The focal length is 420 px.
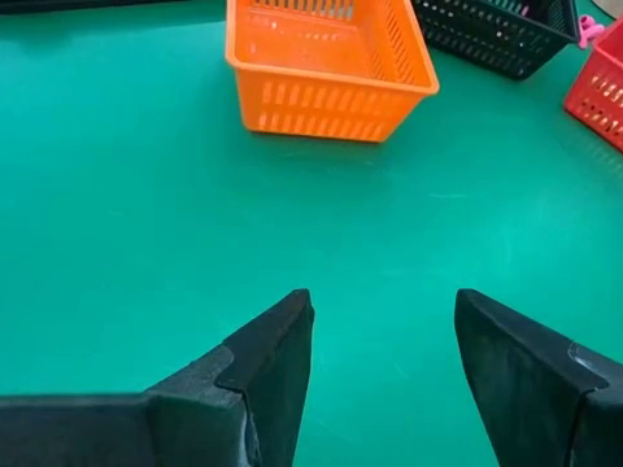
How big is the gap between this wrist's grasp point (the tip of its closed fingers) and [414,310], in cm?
12.6

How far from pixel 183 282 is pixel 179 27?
194mm

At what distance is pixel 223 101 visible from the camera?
0.900ft

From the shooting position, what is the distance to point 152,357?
0.189 meters

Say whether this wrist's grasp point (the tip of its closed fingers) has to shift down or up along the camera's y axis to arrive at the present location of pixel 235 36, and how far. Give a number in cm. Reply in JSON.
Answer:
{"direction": "up", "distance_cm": 12.2}

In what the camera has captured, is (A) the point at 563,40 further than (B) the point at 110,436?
Yes

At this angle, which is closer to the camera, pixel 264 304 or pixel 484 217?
pixel 264 304

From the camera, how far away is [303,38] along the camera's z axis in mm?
317

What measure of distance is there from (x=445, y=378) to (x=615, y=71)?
0.267 metres

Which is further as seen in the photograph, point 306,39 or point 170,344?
point 306,39

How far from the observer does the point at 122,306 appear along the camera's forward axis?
198mm

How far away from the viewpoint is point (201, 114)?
0.871ft

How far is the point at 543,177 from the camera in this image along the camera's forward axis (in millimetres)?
303

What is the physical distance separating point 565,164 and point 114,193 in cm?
31.6

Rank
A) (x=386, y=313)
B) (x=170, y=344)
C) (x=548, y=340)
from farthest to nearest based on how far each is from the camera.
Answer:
(x=386, y=313)
(x=170, y=344)
(x=548, y=340)

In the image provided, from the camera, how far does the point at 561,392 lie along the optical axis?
5.9cm

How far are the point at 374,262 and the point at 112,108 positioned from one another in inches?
6.93

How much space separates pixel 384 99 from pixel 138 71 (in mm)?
156

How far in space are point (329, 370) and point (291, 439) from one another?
119mm

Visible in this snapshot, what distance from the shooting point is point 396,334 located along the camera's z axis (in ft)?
0.712

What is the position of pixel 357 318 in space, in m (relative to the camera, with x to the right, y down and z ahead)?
(0.024, 0.044, 0.217)

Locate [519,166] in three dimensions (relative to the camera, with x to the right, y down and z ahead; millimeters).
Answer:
(157, -50, 304)

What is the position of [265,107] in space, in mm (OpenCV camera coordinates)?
(-25, -71, 240)

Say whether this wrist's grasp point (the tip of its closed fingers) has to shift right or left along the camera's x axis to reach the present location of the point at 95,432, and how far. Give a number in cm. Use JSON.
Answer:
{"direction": "left", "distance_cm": 3.7}

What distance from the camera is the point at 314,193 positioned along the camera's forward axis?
9.95 inches

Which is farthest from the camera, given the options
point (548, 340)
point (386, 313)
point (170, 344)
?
point (386, 313)

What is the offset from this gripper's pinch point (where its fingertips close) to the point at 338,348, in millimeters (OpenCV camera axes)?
(-5, 37, 99)
